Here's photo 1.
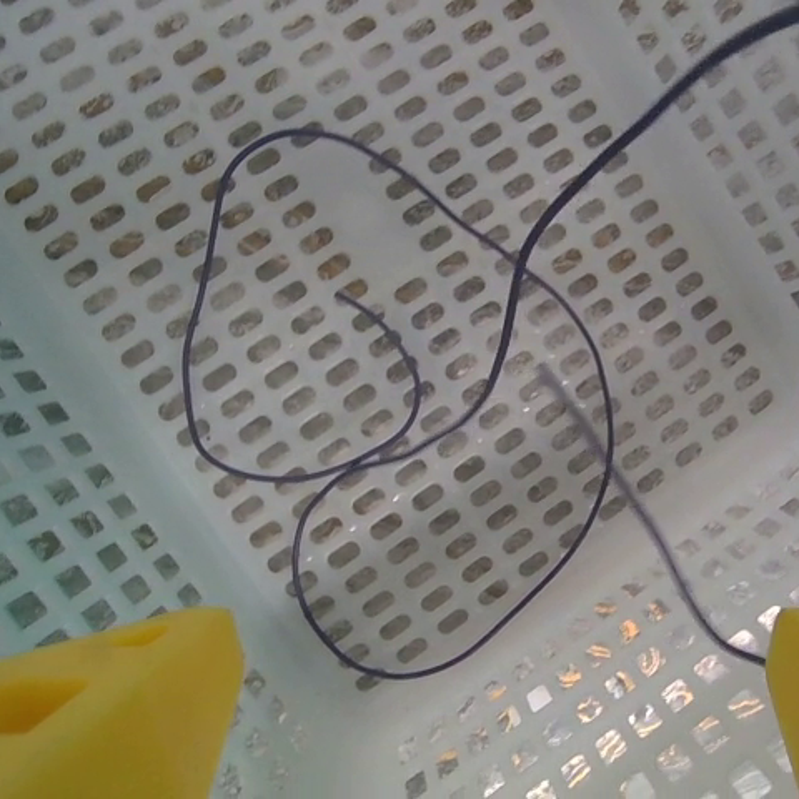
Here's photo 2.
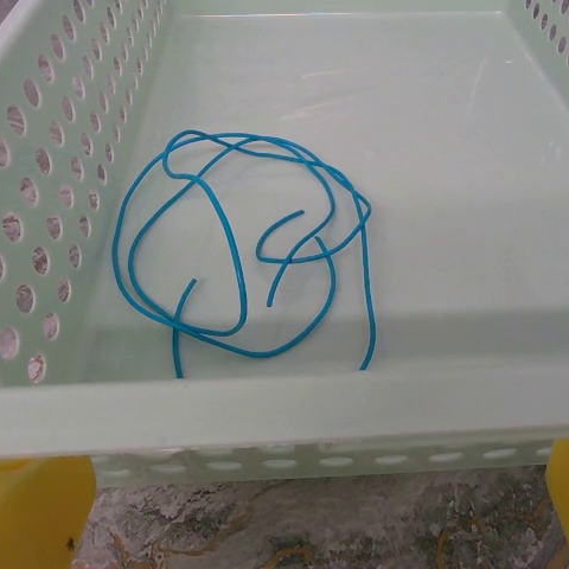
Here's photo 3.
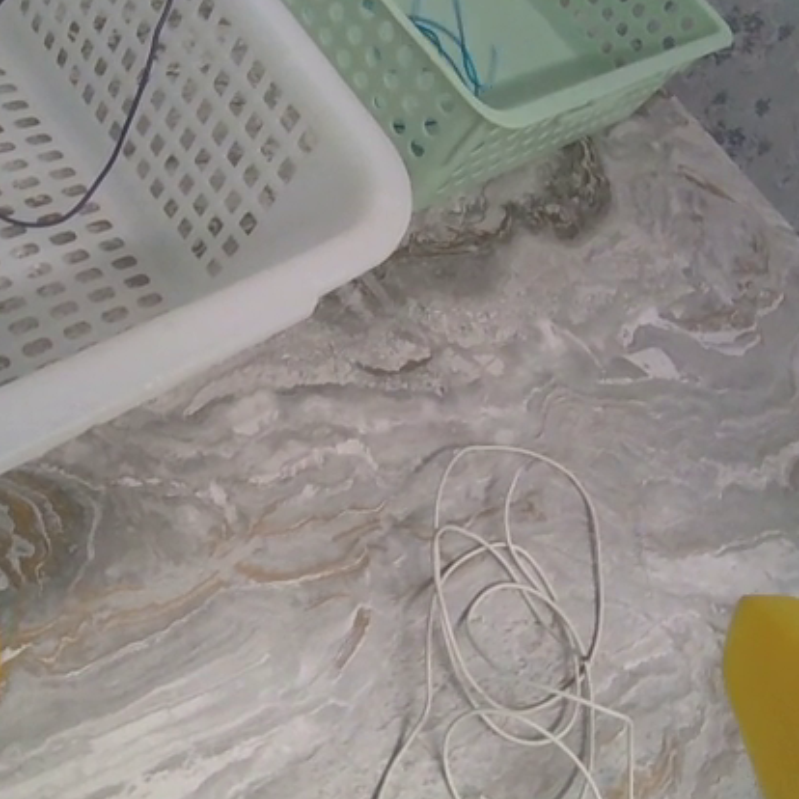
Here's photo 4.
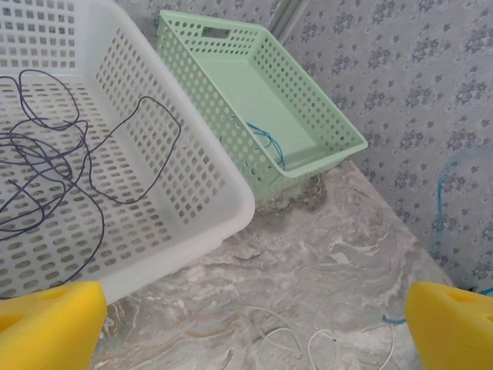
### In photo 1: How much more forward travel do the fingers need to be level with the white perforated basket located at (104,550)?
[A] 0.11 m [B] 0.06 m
[B] 0.06 m

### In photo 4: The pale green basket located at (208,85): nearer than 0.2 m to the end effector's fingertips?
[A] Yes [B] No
[B] No

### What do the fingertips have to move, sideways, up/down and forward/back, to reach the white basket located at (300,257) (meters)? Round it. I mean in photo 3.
0.02 m to the left, 0.01 m up, 0.13 m forward.

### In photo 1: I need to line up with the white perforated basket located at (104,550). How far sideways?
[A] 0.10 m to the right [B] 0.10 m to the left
[B] 0.10 m to the left

